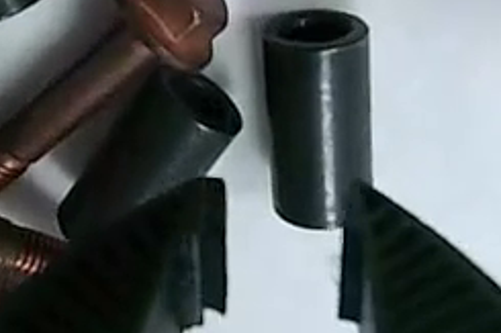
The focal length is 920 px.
Depth estimate for the outlying sleeve, please. Measure in cm.
=> Approximately 14.4 centimetres
Please check if the outlying sleeve's width goes beyond 3 centimetres. (Y/N)
=> N
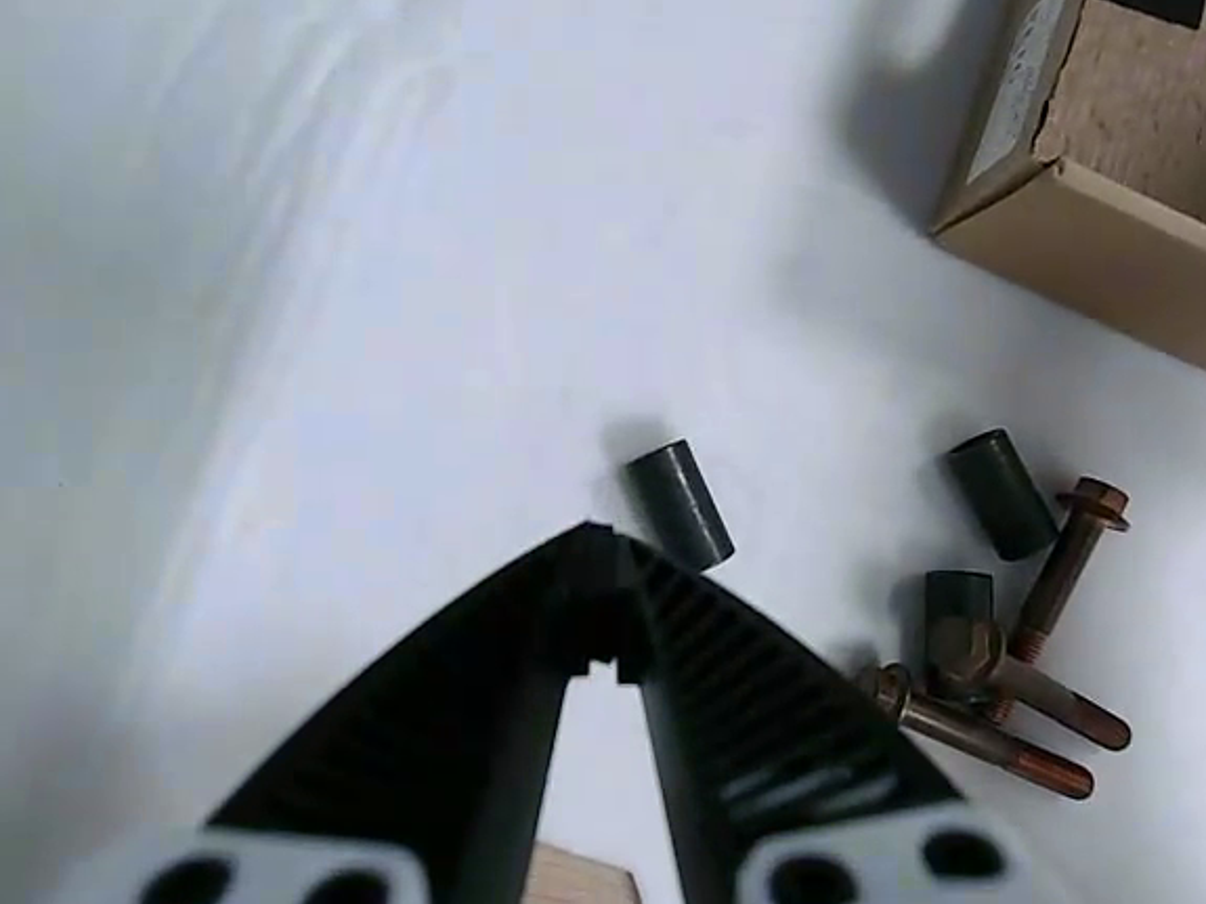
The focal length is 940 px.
Depth estimate for the lone black sleeve, please. Measure in cm.
=> Approximately 24.3 centimetres
Please check if the lone black sleeve's width goes beyond 3 centimetres. (Y/N)
=> N
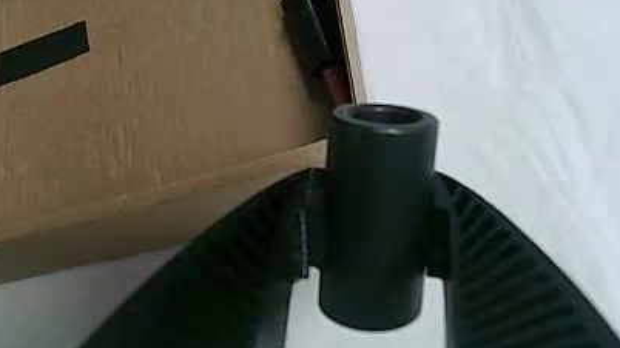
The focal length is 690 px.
Depth estimate for the black tubular sleeve, please. Measure in cm.
=> Approximately 12.6 centimetres
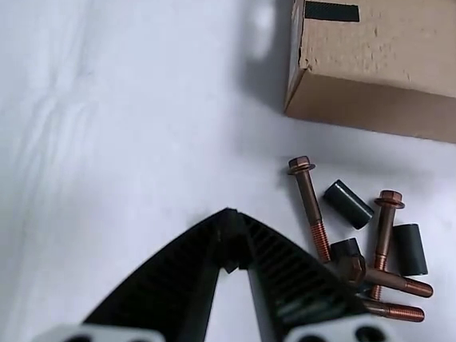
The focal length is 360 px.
Depth estimate for the box, please. Measure in cm.
=> Approximately 23.9 centimetres
